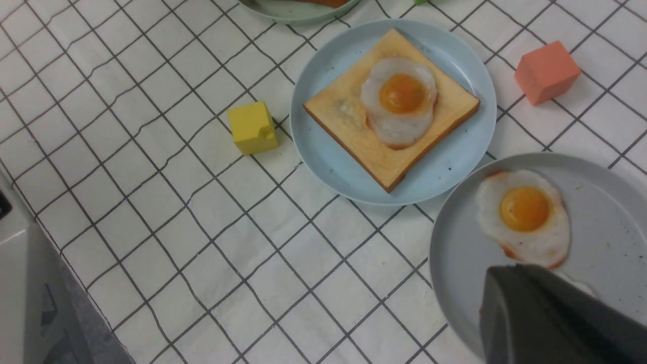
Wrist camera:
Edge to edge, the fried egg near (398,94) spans 6.7 centimetres.
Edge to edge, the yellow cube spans 3.8 centimetres.
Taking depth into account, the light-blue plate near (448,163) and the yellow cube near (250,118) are 18.4 centimetres apart.
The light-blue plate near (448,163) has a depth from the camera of 41.5 centimetres.
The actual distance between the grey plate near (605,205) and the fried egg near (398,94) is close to 19.7 centimetres.
